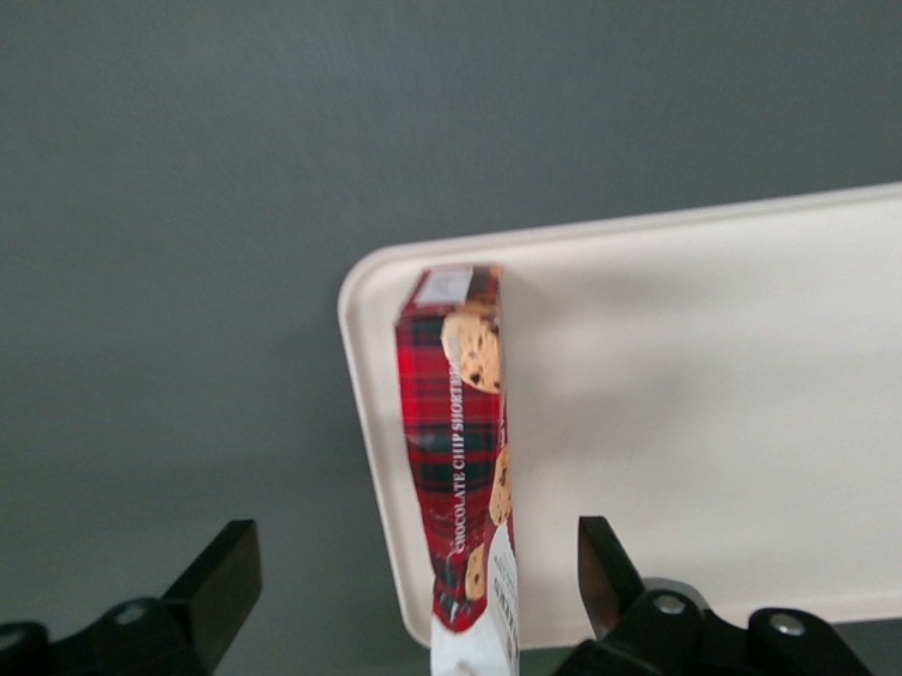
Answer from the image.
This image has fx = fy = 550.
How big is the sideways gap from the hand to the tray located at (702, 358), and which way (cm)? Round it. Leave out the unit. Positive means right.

+14

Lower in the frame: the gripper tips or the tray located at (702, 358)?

the gripper tips

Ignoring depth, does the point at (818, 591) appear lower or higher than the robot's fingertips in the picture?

lower

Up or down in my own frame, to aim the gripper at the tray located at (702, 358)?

up

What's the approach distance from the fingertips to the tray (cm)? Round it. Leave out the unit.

12

